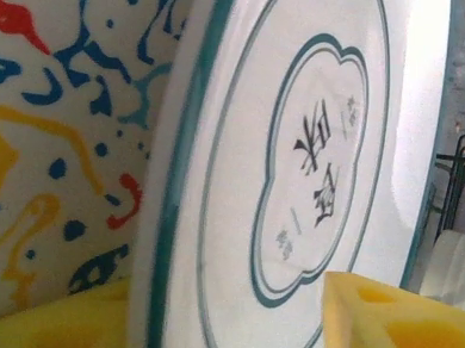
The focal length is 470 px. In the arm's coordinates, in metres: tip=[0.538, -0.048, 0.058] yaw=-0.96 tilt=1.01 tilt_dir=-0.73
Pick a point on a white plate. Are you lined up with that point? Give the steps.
White plate: at (295, 144)
Where the gripper would land, going straight down: (204, 282)
Gap right in the picture ≈ 0.042 m
Gap up in the picture ≈ 0.020 m
Picture right, in the arm's axes = (cos(yaw), sin(yaw)) = (cos(-0.96), sin(-0.96)) = (0.574, -0.819)
Picture up, in the arm's axes = (-sin(yaw), cos(yaw)) = (0.819, 0.574)
Move = gap right × picture right + gap up × picture up = 0.042 × (0.574, -0.819) + 0.020 × (0.819, 0.574) = (0.040, -0.023) m
New position = tip + move = (0.538, -0.048) + (0.040, -0.023) = (0.578, -0.071) m
Length of the move = √(0.040² + (-0.023)²) = 0.046 m
Lined up (within 0.02 m)? 0.046 ≥ 0.02, so no
